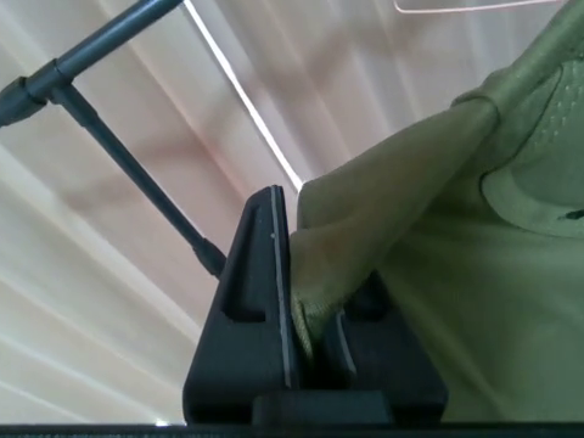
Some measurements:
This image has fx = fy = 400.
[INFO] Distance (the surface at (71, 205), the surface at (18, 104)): 322 mm
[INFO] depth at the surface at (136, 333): 890 mm
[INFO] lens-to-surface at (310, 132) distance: 677 mm
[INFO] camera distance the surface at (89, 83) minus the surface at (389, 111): -130 mm
